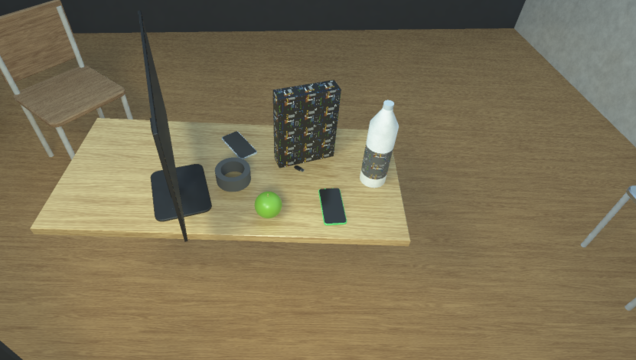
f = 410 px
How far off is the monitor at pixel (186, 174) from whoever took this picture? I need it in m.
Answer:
The camera is 1.36 m from the monitor at pixel (186, 174).
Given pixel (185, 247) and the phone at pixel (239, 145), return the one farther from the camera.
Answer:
Pixel (185, 247) is deeper.
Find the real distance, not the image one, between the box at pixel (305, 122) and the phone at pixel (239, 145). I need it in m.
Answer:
Around 0.30 m, point to point.
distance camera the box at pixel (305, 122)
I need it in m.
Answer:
Maybe 1.32 m.
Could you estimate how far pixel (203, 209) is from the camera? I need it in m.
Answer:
Estimated at 1.26 m.
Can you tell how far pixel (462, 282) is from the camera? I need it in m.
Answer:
Maybe 2.10 m.
